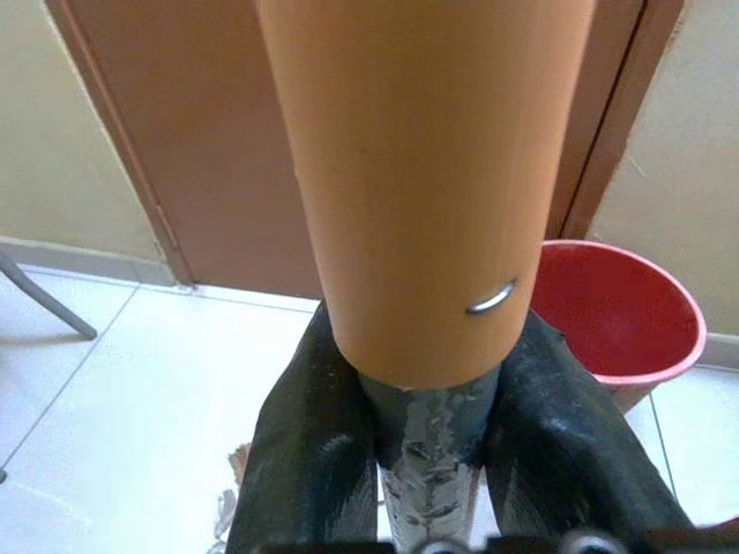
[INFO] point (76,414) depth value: 90 centimetres
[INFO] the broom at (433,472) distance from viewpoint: 7 centimetres
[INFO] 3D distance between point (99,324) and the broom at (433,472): 115 centimetres
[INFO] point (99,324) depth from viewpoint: 104 centimetres
